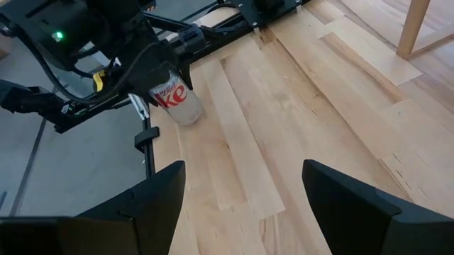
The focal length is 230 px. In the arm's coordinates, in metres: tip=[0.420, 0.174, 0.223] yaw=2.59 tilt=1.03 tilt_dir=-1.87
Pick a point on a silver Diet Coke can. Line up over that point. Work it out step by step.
Silver Diet Coke can: pixel (174, 100)
Where the gripper would land: (305, 245)
Gap right in the picture ≈ -0.166 m
Gap up in the picture ≈ 0.223 m
Picture right, in the arm's axes = (cos(yaw), sin(yaw)) = (cos(2.59), sin(2.59)) = (-0.852, 0.524)
Picture up, in the arm's axes = (-sin(yaw), cos(yaw)) = (-0.524, -0.852)
Move = gap right × picture right + gap up × picture up = -0.166 × (-0.852, 0.524) + 0.223 × (-0.524, -0.852) = (0.025, -0.277) m
Goal = tip + move = (0.420, 0.174) + (0.025, -0.277) = (0.445, -0.103) m
Distance to move = √(0.025² + (-0.277)²) = 0.278 m
Lined up to begin with (within 0.02 m)? 0.278 ≥ 0.02, so no
